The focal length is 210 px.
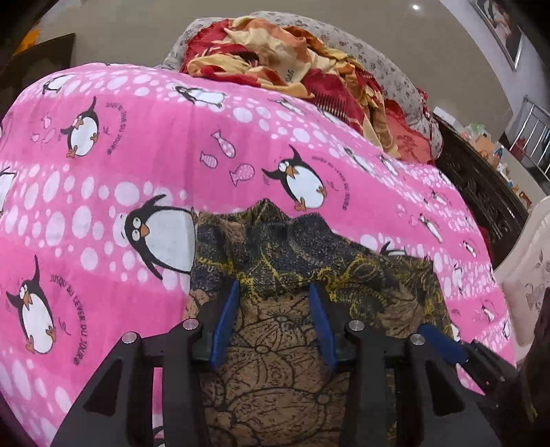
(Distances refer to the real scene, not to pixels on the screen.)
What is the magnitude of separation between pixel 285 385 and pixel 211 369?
0.04 m

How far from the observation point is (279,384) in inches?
3.38

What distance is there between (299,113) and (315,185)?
12.0 centimetres

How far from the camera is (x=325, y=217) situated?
0.536ft

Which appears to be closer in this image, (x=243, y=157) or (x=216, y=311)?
(x=216, y=311)

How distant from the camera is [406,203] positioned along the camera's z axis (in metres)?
0.23

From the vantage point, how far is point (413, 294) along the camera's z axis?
5.75 inches

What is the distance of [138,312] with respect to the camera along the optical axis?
0.09 meters

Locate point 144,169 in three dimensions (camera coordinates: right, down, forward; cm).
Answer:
(-8.8, -4.2, 12.0)

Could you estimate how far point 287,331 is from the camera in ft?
0.34

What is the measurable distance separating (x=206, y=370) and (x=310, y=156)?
0.577 ft

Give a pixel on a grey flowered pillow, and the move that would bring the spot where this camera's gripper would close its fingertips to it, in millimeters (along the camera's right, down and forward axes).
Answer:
(378, 62), offset (432, -732, 456)

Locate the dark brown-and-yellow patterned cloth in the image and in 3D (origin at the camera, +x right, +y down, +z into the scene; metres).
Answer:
(285, 248), at (0.007, 0.011, 0.129)

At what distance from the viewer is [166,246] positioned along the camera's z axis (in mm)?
117

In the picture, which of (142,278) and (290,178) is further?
(290,178)

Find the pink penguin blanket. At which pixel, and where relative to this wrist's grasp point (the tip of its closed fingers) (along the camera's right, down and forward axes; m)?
(138, 155), offset (-0.095, -0.087, -0.012)

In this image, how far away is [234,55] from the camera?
13.03 inches

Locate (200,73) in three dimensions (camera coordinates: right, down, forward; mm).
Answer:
(-105, -223, 226)

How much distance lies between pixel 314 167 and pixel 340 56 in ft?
2.30

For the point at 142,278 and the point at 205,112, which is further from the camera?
the point at 205,112
